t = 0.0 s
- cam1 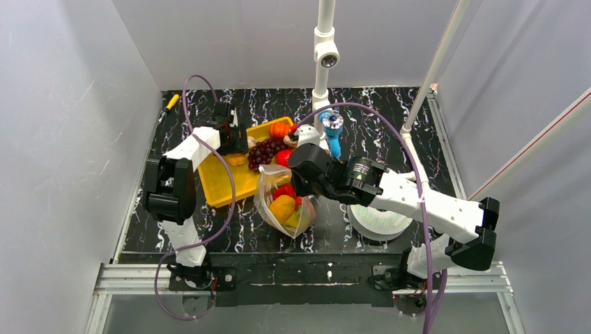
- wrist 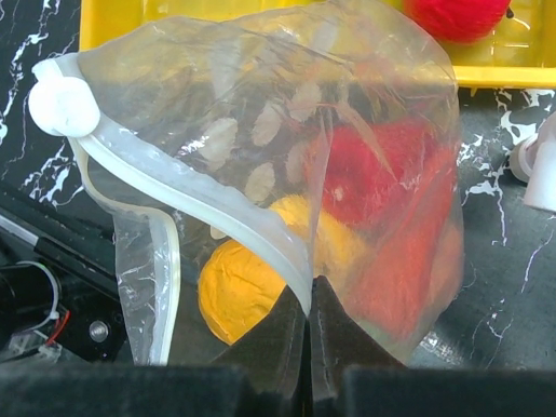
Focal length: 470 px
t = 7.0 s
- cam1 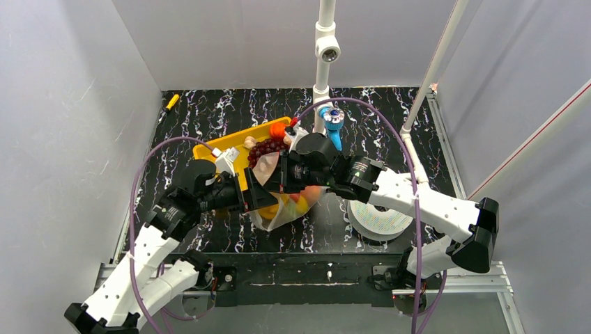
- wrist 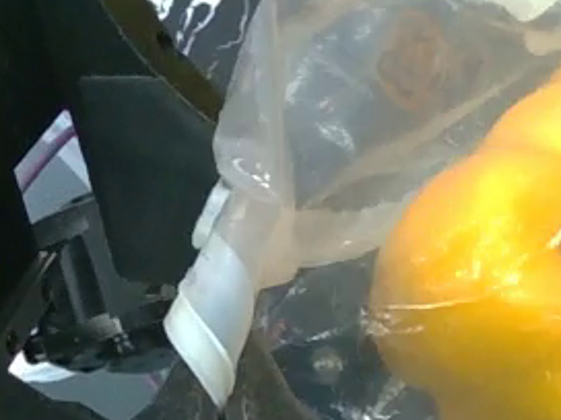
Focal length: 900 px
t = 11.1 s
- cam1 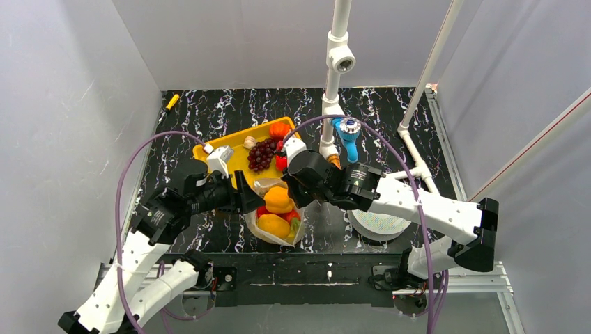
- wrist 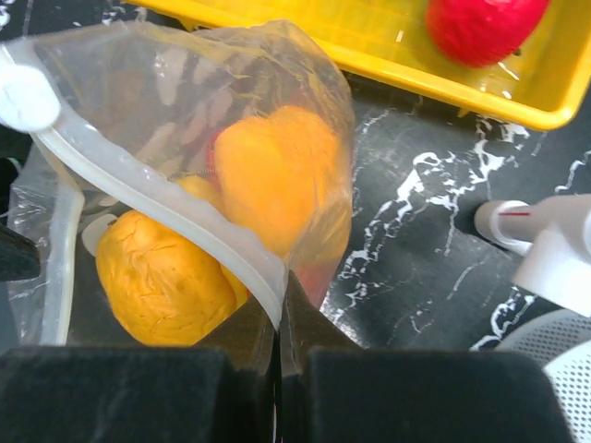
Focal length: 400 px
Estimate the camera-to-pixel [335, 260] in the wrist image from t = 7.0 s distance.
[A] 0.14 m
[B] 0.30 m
A

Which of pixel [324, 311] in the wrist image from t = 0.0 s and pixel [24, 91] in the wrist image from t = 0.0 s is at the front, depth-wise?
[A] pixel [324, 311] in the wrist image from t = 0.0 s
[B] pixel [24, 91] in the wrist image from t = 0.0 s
A

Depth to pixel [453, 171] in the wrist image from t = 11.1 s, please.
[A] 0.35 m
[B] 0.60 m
A

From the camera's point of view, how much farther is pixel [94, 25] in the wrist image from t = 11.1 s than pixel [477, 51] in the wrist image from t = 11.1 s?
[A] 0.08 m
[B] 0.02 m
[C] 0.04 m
A

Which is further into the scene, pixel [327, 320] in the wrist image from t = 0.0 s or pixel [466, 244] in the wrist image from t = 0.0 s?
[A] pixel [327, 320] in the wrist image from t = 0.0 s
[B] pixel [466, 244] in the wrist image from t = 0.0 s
B

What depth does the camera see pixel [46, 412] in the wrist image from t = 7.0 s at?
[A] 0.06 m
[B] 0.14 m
B

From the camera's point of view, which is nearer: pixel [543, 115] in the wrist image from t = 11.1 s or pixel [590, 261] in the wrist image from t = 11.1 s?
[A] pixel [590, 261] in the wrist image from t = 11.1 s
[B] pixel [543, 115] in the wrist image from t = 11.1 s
A

